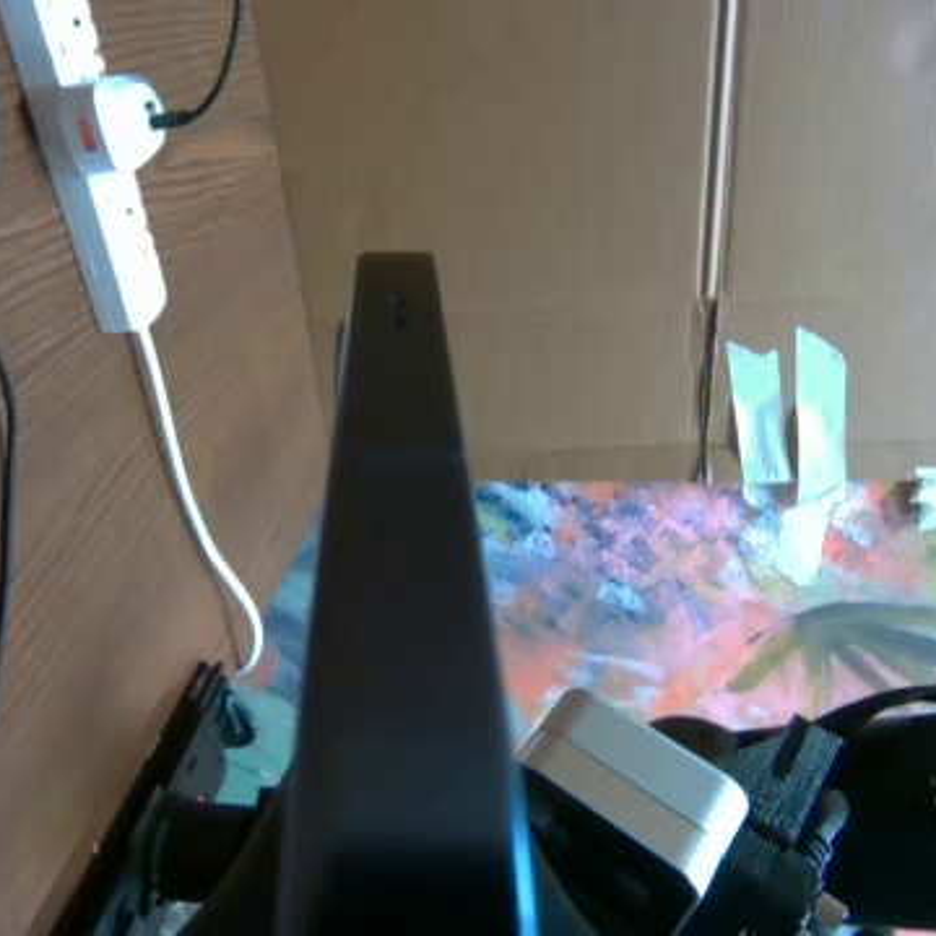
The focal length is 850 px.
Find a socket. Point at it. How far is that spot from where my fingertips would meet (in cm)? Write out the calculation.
Where the fingertips would meet: at (399, 768), depth ≈ 9.5 cm
Socket: at (61, 81), depth ≈ 46.7 cm
Forward = object depth - fingertip depth = 46.7 - 9.5 = 37.2 cm
Right of the fingertips ≈ -19.2 cm
Down from the fingertips ≈ -24.9 cm
Total distance = sqrt(forward^2 + right^2 + down^2) = sqrt(37.2^2 + (-19.2)^2 + (-24.9)^2) = 48.7 cm
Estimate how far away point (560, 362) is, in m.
0.937
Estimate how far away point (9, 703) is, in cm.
46.0
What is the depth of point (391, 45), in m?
0.808
